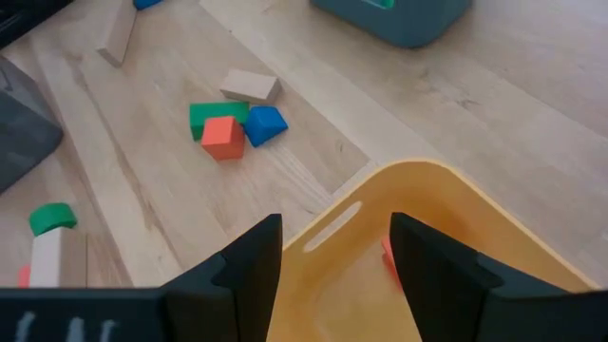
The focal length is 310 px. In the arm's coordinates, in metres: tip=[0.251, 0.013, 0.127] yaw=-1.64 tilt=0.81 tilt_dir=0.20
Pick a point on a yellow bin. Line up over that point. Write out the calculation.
Yellow bin: at (340, 304)
Spot straight below the gripper: (368, 268)
Gap right in the picture ≈ -0.022 m
Gap up in the picture ≈ -0.026 m
Picture right, in the arm's axes = (cos(yaw), sin(yaw)) = (cos(-1.64), sin(-1.64)) = (-0.069, -0.998)
Picture up, in the arm's axes = (-sin(yaw), cos(yaw)) = (0.998, -0.069)
Move = gap right × picture right + gap up × picture up = -0.022 × (-0.069, -0.998) + (-0.026) × (0.998, -0.069) = (-0.024, 0.024) m
New position = tip + move = (0.251, 0.013) + (-0.024, 0.024) = (0.227, 0.037) m
Length of the move = √((-0.024)² + 0.024²) = 0.034 m
Lined up before moving (within 0.02 m)? 0.034 ≥ 0.02, so no
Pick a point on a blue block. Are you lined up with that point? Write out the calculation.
Blue block: at (264, 123)
Spot straight below the gripper: (368, 268)
Gap right in the picture ≈ -0.085 m
Gap up in the picture ≈ 0.131 m
Picture right, in the arm's axes = (cos(yaw), sin(yaw)) = (cos(-1.64), sin(-1.64)) = (-0.069, -0.998)
Picture up, in the arm's axes = (-sin(yaw), cos(yaw)) = (0.998, -0.069)
Move = gap right × picture right + gap up × picture up = -0.085 × (-0.069, -0.998) + 0.131 × (0.998, -0.069) = (0.137, 0.076) m
New position = tip + move = (0.251, 0.013) + (0.137, 0.076) = (0.388, 0.089) m
Length of the move = √(0.137² + 0.076²) = 0.157 m
Lined up (within 0.02 m)? 0.157 ≥ 0.02, so no
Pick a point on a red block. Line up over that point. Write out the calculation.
Red block: at (222, 142)
Spot straight below the gripper: (368, 268)
Gap right in the picture ≈ -0.120 m
Gap up in the picture ≈ 0.110 m
Picture right, in the arm's axes = (cos(yaw), sin(yaw)) = (cos(-1.64), sin(-1.64)) = (-0.069, -0.998)
Picture up, in the arm's axes = (-sin(yaw), cos(yaw)) = (0.998, -0.069)
Move = gap right × picture right + gap up × picture up = -0.120 × (-0.069, -0.998) + 0.110 × (0.998, -0.069) = (0.118, 0.112) m
New position = tip + move = (0.251, 0.013) + (0.118, 0.112) = (0.369, 0.125) m
Length of the move = √(0.118² + 0.112²) = 0.163 m
Lined up before moving (within 0.02 m)? 0.163 ≥ 0.02, so no
